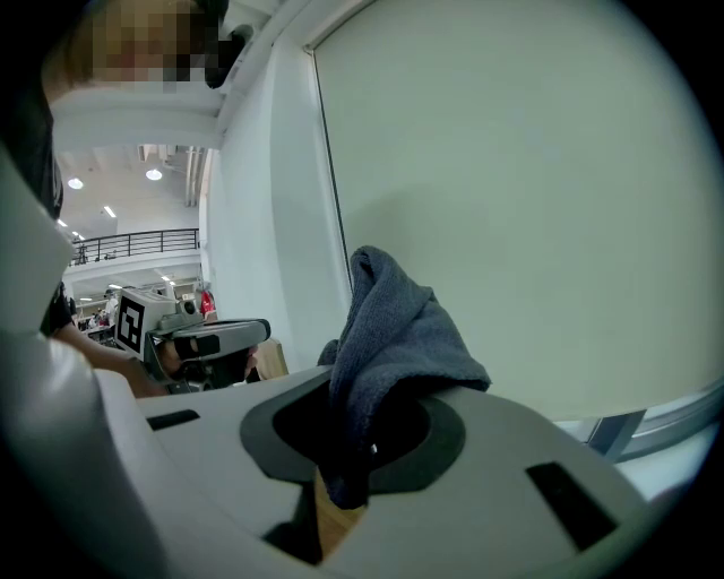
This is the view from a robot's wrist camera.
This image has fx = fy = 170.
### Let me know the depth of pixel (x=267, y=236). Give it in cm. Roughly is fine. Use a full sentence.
Measured from the camera, pixel (x=267, y=236) is 45 cm away.

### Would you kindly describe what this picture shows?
A wrist or gripper camera looks over a grey and black device with a dark blue-grey cloth at its opening, with a pale panel on the right and a person and another device with a black-and-white marker on the left.

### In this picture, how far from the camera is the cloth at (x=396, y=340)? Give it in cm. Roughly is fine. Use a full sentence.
The range from the camera to the cloth at (x=396, y=340) is 9 cm.

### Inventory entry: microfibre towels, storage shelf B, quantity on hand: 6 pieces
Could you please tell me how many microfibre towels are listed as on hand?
The inventory lists 6 pieces on hand.

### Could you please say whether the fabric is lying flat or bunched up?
The fabric is bunched up.

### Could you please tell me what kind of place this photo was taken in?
Indoors, in a large white-walled workspace

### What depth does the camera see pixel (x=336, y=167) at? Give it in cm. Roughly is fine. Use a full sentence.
The camera sees pixel (x=336, y=167) at a depth of 53 cm.

